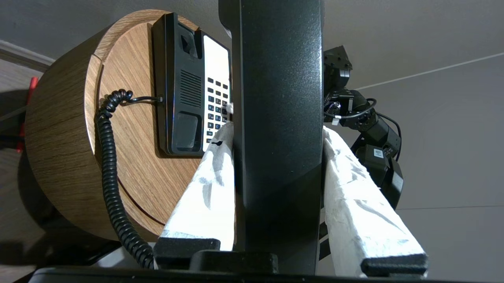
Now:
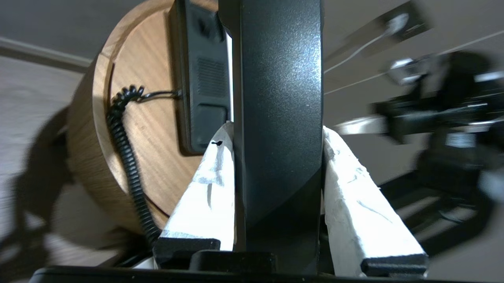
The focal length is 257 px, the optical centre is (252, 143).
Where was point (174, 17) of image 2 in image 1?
[158, 30]
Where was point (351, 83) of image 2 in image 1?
hidden
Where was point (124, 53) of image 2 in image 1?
[112, 57]
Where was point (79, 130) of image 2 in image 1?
[55, 125]
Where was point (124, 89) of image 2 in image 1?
[114, 91]
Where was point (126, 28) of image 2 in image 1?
[116, 34]
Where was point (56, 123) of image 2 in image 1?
out of view
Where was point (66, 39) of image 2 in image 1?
[2, 23]
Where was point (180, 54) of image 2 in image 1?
[163, 64]
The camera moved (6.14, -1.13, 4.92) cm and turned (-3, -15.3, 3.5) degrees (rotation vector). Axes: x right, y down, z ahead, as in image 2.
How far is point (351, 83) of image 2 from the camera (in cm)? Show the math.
In image 1: hidden, so can't triangulate
Depth by eye ≈ 101.5 cm
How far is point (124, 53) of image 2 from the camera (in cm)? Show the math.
In image 1: (112, 57)
Lens distortion: small
Without the rotation = (112, 57) rotated by (3, 15.3, -3.5) degrees = (185, 57)
Shift in x = 185 - 124 = 61 px
Pixels from centre = 185 - 252 = -67 px
Depth = (focal length · move right - pixels from centre · move ahead) / shift = (257 · 6.14 - (-67) · 4.92) / 61 = (1577.98 - (-329.64)) / 61 = 1907.62 / 61 = 31.3 cm
